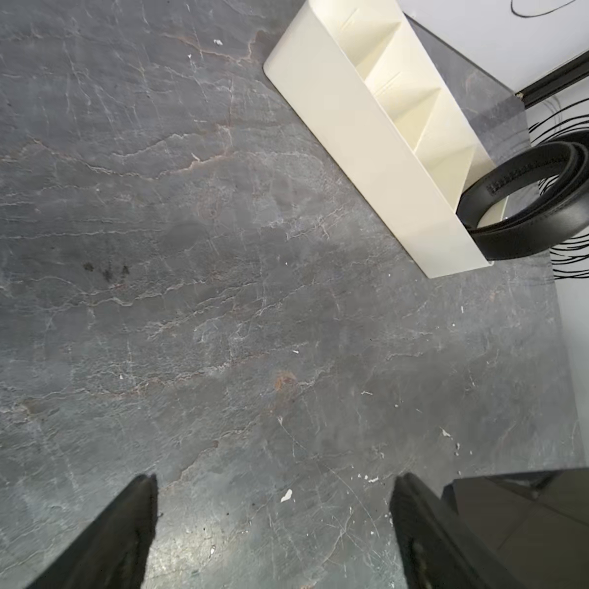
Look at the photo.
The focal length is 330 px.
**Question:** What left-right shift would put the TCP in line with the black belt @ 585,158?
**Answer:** 27.2 centimeters right

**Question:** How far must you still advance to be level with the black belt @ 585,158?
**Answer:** 24.4 centimeters

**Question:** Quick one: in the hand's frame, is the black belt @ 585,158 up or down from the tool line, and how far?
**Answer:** 6.0 centimeters up

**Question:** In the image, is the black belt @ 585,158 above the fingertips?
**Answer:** yes

